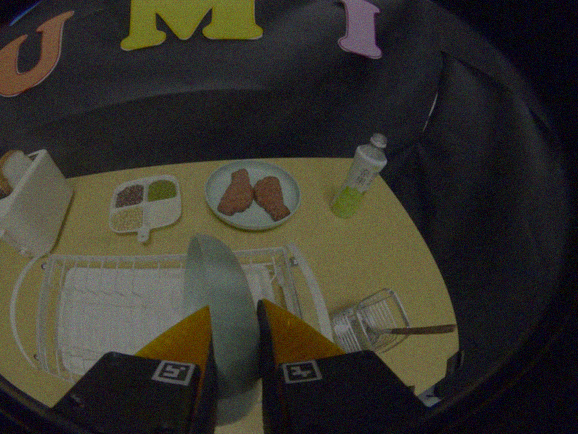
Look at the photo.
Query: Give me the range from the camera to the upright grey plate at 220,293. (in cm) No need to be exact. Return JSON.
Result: {"estimate_cm": 11}
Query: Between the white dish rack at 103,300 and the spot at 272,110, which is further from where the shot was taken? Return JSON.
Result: {"estimate": "spot at 272,110"}
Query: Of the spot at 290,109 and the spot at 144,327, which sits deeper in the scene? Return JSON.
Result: {"estimate": "spot at 290,109"}
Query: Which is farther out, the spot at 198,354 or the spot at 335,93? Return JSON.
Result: {"estimate": "spot at 335,93"}
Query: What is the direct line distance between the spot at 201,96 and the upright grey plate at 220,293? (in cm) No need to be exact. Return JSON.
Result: {"estimate_cm": 56}
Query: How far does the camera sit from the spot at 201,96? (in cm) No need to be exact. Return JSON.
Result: {"estimate_cm": 46}
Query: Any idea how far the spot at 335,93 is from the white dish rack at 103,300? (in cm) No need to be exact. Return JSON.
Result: {"estimate_cm": 82}
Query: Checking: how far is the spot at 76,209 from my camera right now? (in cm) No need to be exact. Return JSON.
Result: {"estimate_cm": 34}
